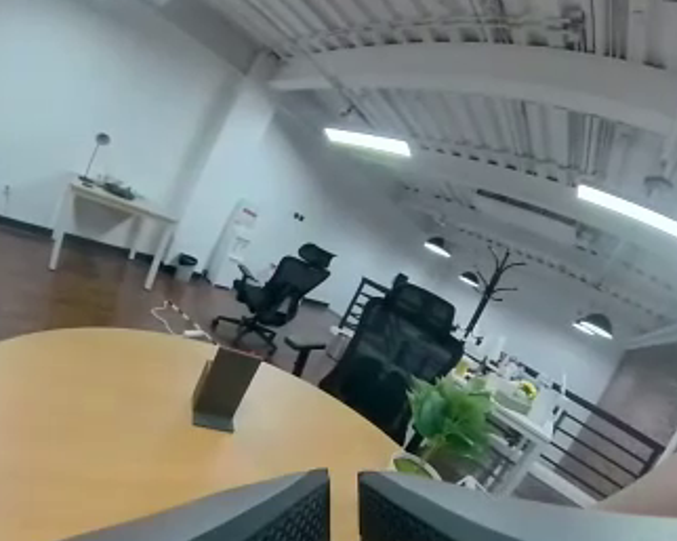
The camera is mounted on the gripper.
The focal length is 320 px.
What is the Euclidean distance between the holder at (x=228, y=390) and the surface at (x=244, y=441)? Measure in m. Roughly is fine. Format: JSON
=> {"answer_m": 0.1}
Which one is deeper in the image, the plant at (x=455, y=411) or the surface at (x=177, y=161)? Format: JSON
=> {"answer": "surface at (x=177, y=161)"}
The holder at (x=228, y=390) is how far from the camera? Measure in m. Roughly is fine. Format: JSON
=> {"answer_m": 0.5}
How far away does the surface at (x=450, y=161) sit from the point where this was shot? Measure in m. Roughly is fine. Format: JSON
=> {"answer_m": 4.1}
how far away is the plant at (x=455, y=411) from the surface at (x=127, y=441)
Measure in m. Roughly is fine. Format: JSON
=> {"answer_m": 0.5}
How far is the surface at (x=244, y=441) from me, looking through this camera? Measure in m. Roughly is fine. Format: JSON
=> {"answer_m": 0.5}
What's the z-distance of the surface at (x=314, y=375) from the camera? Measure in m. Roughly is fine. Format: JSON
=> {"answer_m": 2.9}
